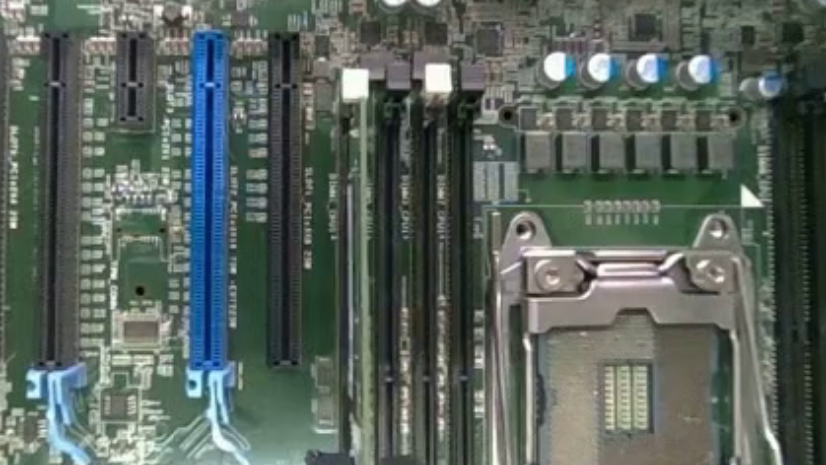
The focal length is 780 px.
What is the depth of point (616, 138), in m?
0.22
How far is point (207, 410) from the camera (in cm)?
21.5
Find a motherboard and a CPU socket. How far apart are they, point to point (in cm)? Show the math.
Motherboard: at (442, 156), depth ~ 22.0 cm
CPU socket: at (631, 432), depth ~ 21.7 cm
Offset across the image ~ 9.4 cm
Depth offset = 22.0 - 21.7 = 0.3 cm
Distance = sqrt(offset across the image**2 + depth offset**2) = sqrt(9.4**2 + 0.3**2) = 9.4 cm
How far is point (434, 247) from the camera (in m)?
0.22
